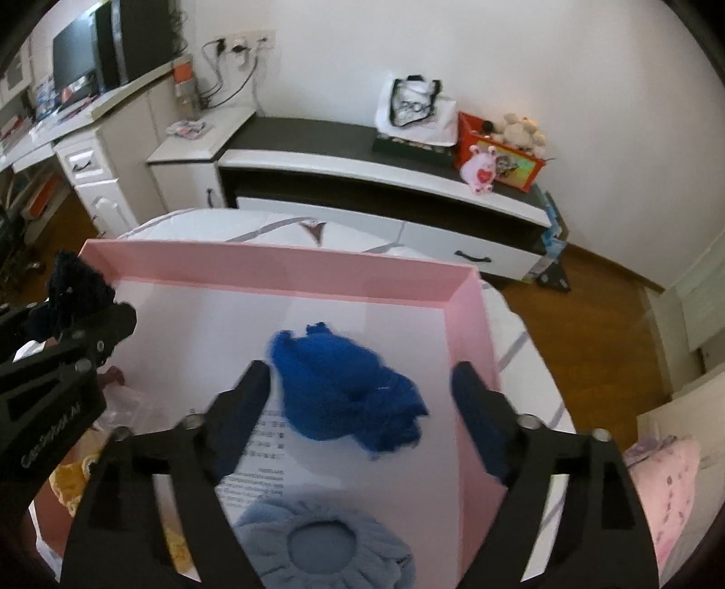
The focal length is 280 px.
(1) Give me the depth of point column 234, row 101. Roughly is fine.
Solution: The camera is 87 centimeters from point column 234, row 101.
(2) How far back from the lens is point column 273, row 295? Roughly is fine.
Solution: 18 centimeters or so.
(3) between point column 539, row 362 and point column 383, row 501 which is further from camera
Solution: Point column 539, row 362 is the farther one.
(4) So how far is point column 492, row 199 from point column 324, row 286? Roughly is fine.
Solution: Around 88 centimeters, point to point.
(5) Taking depth into account, what's the distance between point column 539, row 362 and point column 383, row 501? Roughly is fine.
Solution: The distance is about 16 centimeters.
(6) Quick one: point column 563, row 317 nearer the lens than point column 324, row 286?
Solution: No
(7) What's the range from the camera to point column 492, row 199? Roughly is fine.
Solution: 85 centimeters, roughly.
